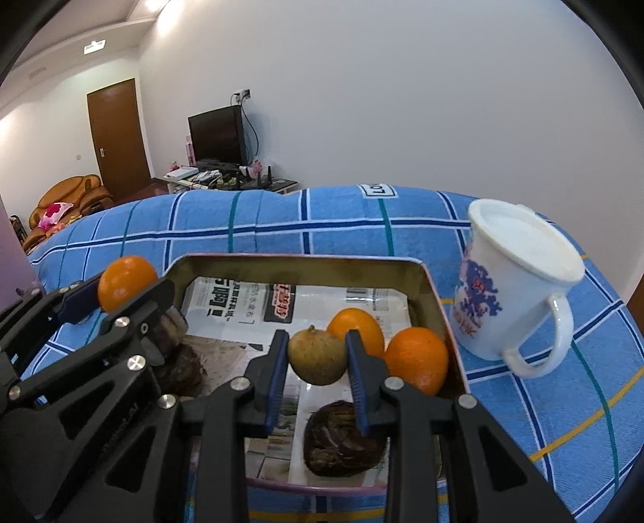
foreground pick, the tray seen at (298, 262) vs the dark brown fruit seen at (342, 439): the dark brown fruit
the white lidded mug seen at (511, 282) distance to camera: 106 mm
the small brownish-green fruit seen at (318, 356) distance from lens: 100 mm
the spot at (228, 142) range from camera: 1484 mm
point-to-point distance the small brownish-green fruit seen at (318, 356)–the spot at (228, 142): 1798 mm
the white lidded mug seen at (511, 282) → the dark brown fruit seen at (342, 439) length: 122 mm
the spot at (140, 237) depth estimate: 239 mm
the spot at (151, 273) depth from viewpoint: 117 mm
